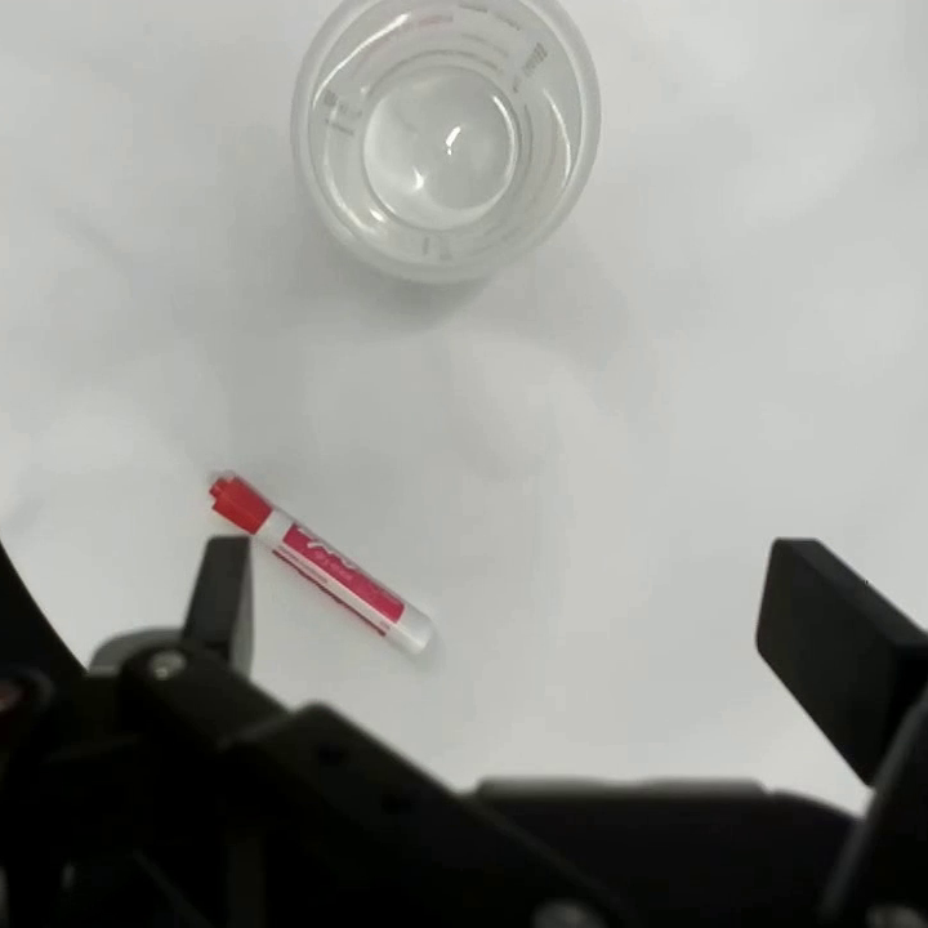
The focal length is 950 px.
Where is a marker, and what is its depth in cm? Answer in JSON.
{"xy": [401, 623], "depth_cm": 43.2}
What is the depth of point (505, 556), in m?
0.432
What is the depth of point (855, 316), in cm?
39.2
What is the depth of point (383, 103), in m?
0.359
